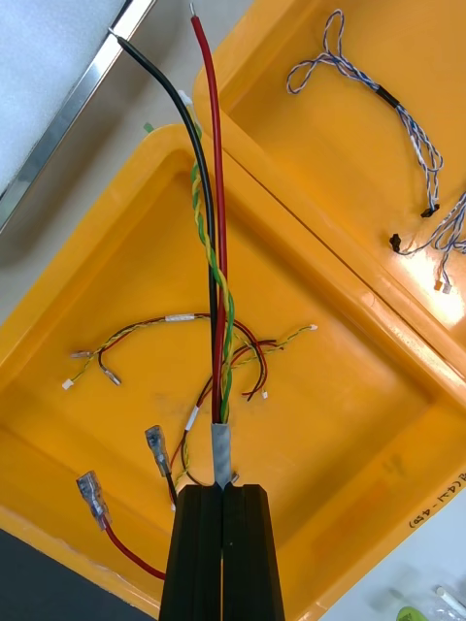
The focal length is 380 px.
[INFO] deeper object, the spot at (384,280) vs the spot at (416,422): spot at (416,422)
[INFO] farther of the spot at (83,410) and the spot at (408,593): spot at (408,593)
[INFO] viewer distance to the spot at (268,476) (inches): 14
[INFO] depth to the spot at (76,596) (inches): 15
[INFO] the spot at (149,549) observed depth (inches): 13
